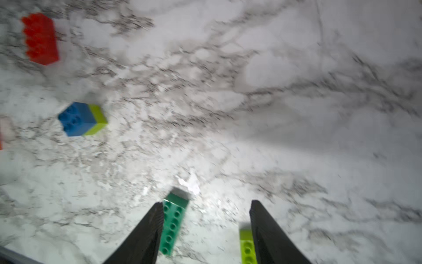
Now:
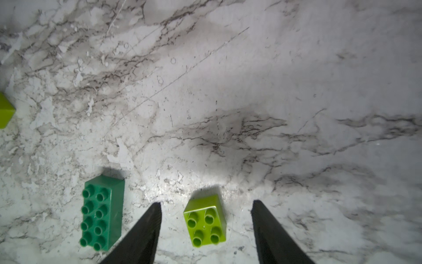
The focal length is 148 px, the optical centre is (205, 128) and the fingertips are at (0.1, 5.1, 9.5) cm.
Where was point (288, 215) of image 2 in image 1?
[315, 259]
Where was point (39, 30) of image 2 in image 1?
[144, 69]
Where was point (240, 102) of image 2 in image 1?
[295, 167]
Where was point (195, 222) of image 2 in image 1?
[250, 250]
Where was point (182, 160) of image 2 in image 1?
[240, 197]
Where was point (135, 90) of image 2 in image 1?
[214, 135]
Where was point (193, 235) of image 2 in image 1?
[245, 260]
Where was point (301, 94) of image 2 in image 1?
[341, 173]
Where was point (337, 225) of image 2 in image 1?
out of view
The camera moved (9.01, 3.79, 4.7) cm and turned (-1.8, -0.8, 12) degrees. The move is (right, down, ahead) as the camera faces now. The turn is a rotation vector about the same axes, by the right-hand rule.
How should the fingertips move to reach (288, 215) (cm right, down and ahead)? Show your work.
Match in image 1: (315, 259)
Lens distortion: small
With the camera's turn undone = (315, 259) rotated by (1.8, 0.8, -12) degrees = (340, 227)
Parallax in x = 340 − 288 = 52 px
Pixels from centre = 340 − 205 = 135 px
Depth = (focal length × move right − pixels from centre × move ahead) ÷ parallax = (148 × 9.01 − 135 × 4.7) ÷ 52 = (1333.48 − 634.5) ÷ 52 = 698.98 ÷ 52 = 13.4 cm
Right of the camera ≈ 7.5 cm
Down from the camera ≈ 7.4 cm
From the fingertips = (right, down, depth) − fingertips = (7.5, 7.4, 13.4) − (0.1, 5.1, 9.5) = (7.4, 2.3, 3.9) cm
Between the fingers? no
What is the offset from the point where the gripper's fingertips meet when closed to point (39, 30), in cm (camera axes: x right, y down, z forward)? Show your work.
Match in image 1: (144, 69)
Lens distortion: small
With the camera's turn undone = (144, 69) rotated by (1.8, 0.8, -12) degrees = (134, 78)
Parallax in x = 134 − 39 = 95 px
Pixels from centre = 134 − 205 = -71 px
Depth = (focal length × move right − pixels from centre × move ahead) ÷ parallax = (148 × 9.01 − (-71) × 4.7) ÷ 95 = (1333.48 − (-333.7)) ÷ 95 = 1667.18 ÷ 95 = 17.5 cm
Right of the camera ≈ -19.8 cm
Down from the camera ≈ -10.8 cm
From the fingertips = (right, down, depth) − fingertips = (-19.8, -10.8, 17.5) − (0.1, 5.1, 9.5) = (-19.9, -15.9, 8.0) cm
Between the fingers? no
